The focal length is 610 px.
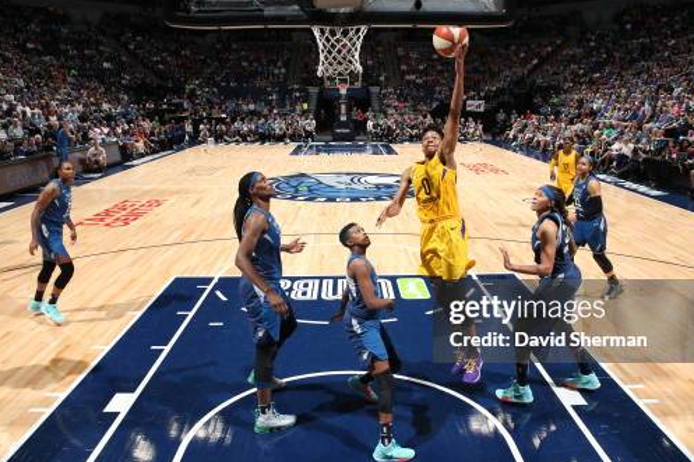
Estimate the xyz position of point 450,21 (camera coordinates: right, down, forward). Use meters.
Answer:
(1.55, -3.15, 9.13)

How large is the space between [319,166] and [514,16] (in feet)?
41.6

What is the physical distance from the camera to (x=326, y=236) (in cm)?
1107

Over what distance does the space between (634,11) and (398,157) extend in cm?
2070

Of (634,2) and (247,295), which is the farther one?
(634,2)

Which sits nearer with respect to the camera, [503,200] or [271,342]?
[271,342]

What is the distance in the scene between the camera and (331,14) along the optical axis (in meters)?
9.02

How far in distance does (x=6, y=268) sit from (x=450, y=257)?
728 cm

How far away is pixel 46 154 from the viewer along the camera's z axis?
17.1 m

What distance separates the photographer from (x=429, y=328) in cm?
668

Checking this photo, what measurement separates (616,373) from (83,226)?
1005cm

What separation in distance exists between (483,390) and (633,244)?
21.0ft

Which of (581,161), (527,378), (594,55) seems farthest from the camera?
(594,55)

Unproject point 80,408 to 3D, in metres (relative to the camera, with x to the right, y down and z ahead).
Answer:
(-2.22, 1.48, 5.14)

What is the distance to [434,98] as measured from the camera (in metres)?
37.2

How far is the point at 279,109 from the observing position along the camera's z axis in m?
35.9

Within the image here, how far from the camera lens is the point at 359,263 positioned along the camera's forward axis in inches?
169

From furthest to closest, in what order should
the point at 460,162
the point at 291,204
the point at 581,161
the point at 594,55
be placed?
the point at 594,55
the point at 460,162
the point at 291,204
the point at 581,161

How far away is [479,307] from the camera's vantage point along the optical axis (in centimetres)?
747

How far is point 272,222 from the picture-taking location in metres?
4.55

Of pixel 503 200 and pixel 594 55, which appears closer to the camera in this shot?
pixel 503 200

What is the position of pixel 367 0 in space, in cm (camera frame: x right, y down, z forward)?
(32, -346, 913)

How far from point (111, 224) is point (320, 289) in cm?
619
